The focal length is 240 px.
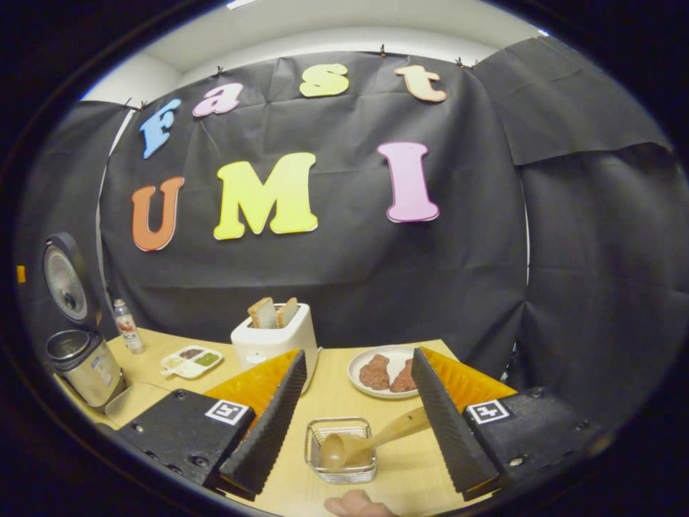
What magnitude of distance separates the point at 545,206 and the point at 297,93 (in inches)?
39.28

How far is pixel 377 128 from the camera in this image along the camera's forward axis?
2.126ft

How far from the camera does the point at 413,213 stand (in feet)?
2.076

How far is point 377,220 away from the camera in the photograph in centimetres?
64.9

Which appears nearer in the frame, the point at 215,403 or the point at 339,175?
the point at 215,403

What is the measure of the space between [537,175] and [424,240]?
1.692ft

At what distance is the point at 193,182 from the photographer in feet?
2.143

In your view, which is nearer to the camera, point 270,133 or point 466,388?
point 466,388

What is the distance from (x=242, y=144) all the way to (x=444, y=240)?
776 millimetres

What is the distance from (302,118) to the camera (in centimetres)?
65.6

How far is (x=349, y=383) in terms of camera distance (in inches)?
16.23

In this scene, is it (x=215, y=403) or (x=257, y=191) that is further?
(x=257, y=191)

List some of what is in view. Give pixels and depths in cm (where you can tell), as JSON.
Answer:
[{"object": "wooden spoon", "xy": [402, 425]}, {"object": "white toaster", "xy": [274, 337], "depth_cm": 35.1}, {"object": "wire chopstick holder", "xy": [340, 452]}, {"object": "wooden table", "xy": [332, 380], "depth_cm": 42.4}, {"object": "divided dish", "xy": [190, 360], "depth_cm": 44.6}, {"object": "clear tray", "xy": [130, 398]}]

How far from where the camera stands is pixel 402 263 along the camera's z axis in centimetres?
66.9

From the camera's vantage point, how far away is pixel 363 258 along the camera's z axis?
660mm

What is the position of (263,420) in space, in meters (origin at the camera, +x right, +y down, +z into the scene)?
(-0.033, 0.072, 0.065)

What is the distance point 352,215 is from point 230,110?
2.345 feet

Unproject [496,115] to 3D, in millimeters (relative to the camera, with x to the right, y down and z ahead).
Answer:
(602, -665, 597)
